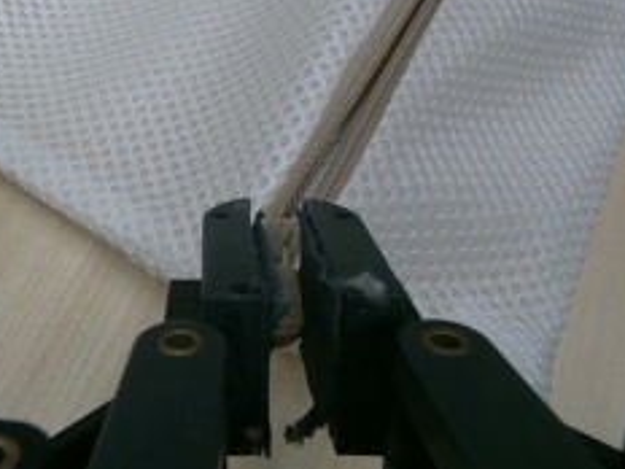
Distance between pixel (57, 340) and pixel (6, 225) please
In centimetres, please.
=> 3.5 centimetres
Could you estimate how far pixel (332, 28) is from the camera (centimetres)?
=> 16.2 centimetres
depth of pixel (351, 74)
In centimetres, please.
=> 15.6 centimetres
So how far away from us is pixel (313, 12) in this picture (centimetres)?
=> 16.8 centimetres
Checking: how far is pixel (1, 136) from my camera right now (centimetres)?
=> 15.0 centimetres
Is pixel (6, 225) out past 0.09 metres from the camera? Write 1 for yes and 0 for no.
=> 1
